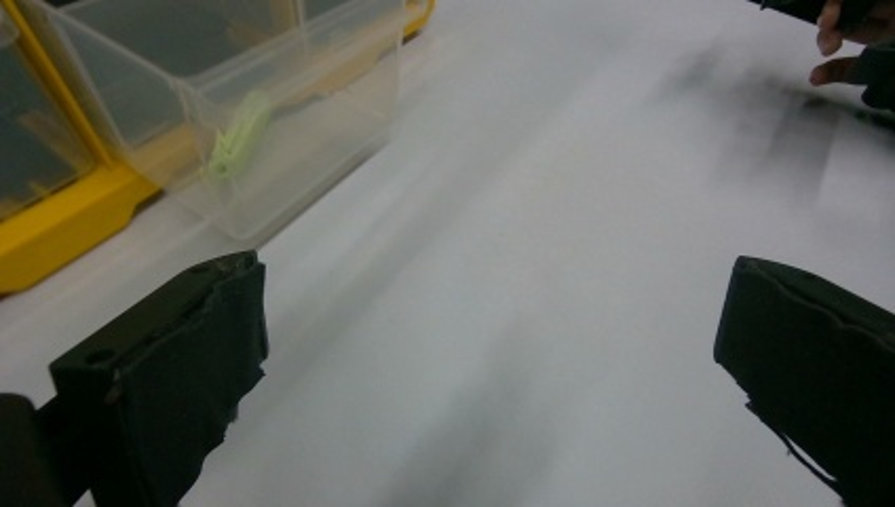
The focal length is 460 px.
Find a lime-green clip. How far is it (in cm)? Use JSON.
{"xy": [237, 142], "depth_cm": 15.9}
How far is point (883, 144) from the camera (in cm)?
35.1
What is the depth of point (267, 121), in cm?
16.5
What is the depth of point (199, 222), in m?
0.228
